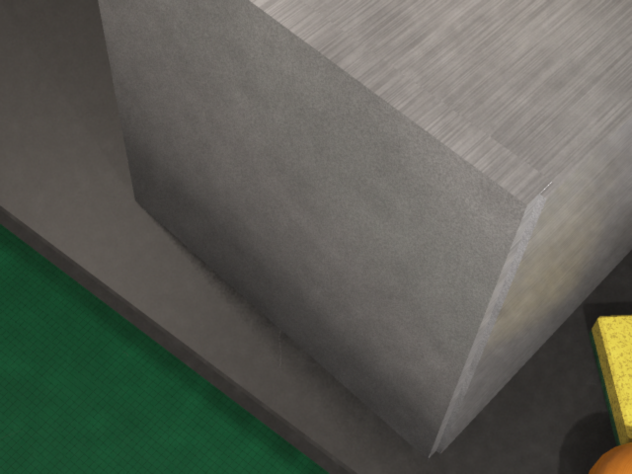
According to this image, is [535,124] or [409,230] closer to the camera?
[535,124]

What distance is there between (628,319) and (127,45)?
14.56 inches

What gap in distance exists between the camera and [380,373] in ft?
1.99

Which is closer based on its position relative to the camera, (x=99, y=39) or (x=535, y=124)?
(x=535, y=124)

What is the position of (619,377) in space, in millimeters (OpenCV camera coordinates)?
(196, 91, 648)

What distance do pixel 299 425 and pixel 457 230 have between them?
0.810 ft

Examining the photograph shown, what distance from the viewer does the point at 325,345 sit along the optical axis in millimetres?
643

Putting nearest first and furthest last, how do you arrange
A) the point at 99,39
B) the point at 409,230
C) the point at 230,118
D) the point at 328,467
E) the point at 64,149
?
the point at 409,230
the point at 230,118
the point at 328,467
the point at 64,149
the point at 99,39

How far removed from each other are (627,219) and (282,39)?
27.5 cm

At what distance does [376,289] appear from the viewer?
0.54 m

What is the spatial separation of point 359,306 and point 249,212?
90 mm

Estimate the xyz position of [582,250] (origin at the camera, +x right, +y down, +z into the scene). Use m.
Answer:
(0.147, 0.007, 0.556)

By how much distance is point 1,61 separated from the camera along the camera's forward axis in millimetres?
802

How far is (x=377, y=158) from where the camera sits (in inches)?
18.03

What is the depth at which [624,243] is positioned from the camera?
0.68m

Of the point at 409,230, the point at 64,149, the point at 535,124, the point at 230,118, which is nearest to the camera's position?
the point at 535,124

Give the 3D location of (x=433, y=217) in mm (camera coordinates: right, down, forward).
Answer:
(53, -9, 455)

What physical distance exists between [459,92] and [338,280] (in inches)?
6.75

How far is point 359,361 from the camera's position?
620 millimetres

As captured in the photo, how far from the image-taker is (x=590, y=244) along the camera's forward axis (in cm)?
56.4

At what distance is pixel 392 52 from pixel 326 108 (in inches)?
1.66

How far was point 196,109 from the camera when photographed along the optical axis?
565 mm

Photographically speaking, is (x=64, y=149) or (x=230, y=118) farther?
(x=64, y=149)
